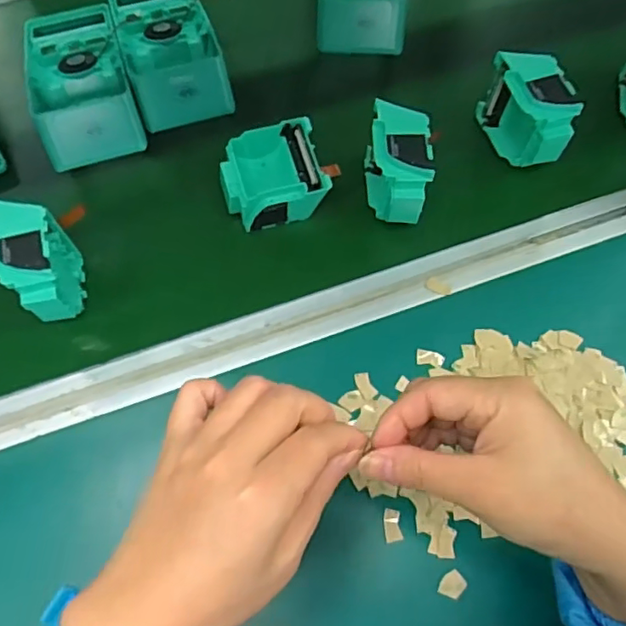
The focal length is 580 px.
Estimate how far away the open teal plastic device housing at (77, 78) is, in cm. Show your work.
Endpoints: (55, 13), (100, 162)
Actual span ≈ 13.5 cm
Span in the image = √((100 − 55)² + (162 − 13)²) = 156 px
Depth = focal length × actual span ÷ span in the image = 580 × 13.5 ÷ 156 = 50.2 cm
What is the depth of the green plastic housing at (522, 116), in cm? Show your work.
Endpoints: (529, 53), (529, 167)
Actual span ≈ 9.5 cm
Span in the image = 167 − 53 = 114 px
Depth = focal length × actual span ÷ span in the image = 580 × 9.5 ÷ 114 = 48.3 cm
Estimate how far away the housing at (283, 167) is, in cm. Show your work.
Endpoints: (226, 205), (330, 176)
Actual span ≈ 9.0 cm
Span in the image = √((330 − 226)² + (205 − 176)²) = 108 px
Depth = focal length × actual span ÷ span in the image = 580 × 9.0 ÷ 108 = 48.3 cm
